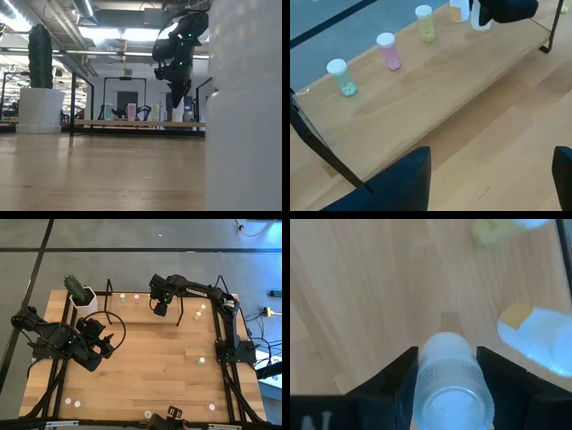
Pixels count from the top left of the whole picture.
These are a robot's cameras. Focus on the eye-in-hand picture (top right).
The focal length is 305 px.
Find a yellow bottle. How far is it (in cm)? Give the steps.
Position in the image: (425, 23)
Endpoints: (422, 4), (428, 41)
Apparent size = √((428 − 422)² + (41 − 4)²) = 37 px
True size ≈ 6.4 cm
Distance = focal length × true size ÷ apparent size = 305 × 6.4 ÷ 37 = 52.8 cm
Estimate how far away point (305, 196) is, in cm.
43.7
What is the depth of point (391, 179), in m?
0.078
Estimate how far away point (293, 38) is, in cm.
184.1
